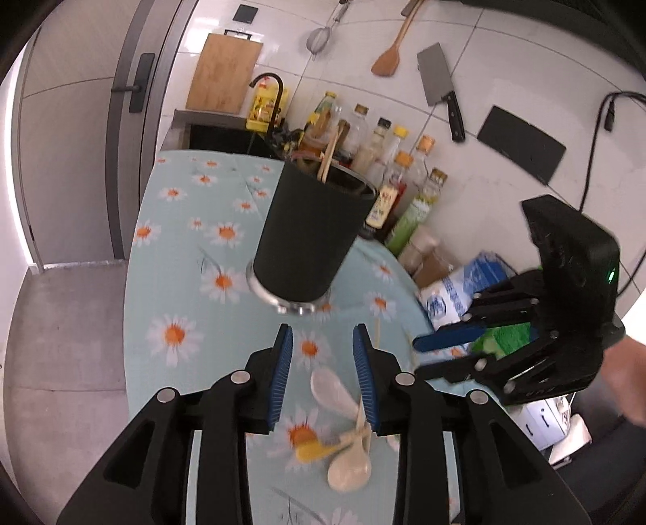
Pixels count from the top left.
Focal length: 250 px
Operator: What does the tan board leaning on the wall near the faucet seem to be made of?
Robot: Wood
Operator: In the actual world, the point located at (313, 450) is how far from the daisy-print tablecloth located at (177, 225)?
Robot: Around 35.3 cm
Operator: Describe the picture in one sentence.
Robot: Black gripper jaws reach over a flower-patterned kitchen surface holding spoons, a black cylindrical container and a group of bottles, with another gripper at the right and utensils on the tiled wall.
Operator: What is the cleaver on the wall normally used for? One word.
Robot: Chopping
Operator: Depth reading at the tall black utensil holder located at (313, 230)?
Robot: Around 24.1 cm
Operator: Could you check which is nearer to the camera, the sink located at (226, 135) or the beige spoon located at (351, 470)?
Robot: The beige spoon
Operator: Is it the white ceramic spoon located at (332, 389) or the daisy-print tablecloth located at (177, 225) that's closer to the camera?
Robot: The white ceramic spoon
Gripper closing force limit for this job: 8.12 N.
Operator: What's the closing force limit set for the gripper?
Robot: 8.12 N
